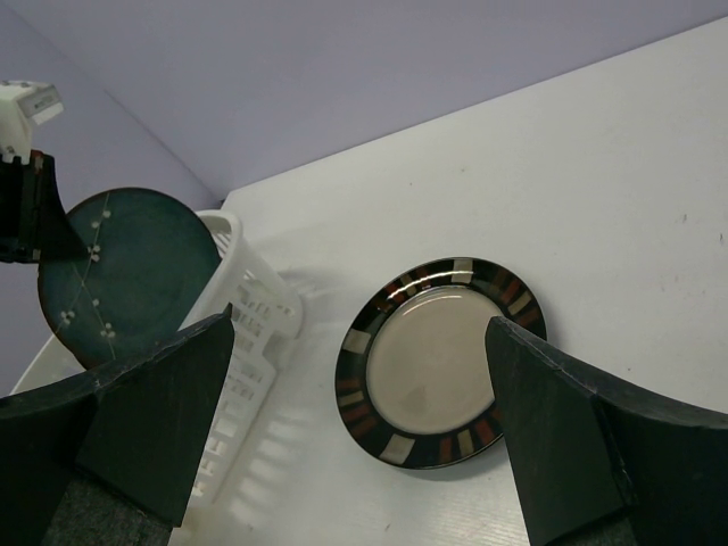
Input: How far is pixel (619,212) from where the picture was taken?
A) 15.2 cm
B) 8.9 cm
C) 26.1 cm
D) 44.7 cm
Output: D)
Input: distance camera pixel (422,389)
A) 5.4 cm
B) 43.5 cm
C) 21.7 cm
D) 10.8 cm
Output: B)
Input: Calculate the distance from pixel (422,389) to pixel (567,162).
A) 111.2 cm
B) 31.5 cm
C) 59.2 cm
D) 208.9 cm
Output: B)
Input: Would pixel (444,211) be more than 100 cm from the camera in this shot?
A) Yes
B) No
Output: B)
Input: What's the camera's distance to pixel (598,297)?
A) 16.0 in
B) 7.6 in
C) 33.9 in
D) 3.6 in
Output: A)
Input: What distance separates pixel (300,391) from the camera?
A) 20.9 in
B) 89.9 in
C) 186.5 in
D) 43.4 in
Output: A)
